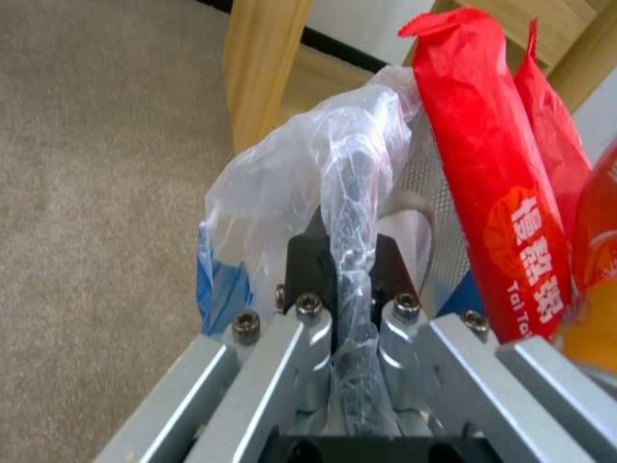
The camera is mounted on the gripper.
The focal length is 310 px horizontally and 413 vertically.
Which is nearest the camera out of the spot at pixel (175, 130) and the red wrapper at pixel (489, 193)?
the red wrapper at pixel (489, 193)
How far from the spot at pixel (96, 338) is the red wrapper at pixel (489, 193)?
17.5 inches
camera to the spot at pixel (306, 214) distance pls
5.2 inches
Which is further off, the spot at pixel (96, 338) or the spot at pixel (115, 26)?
the spot at pixel (115, 26)
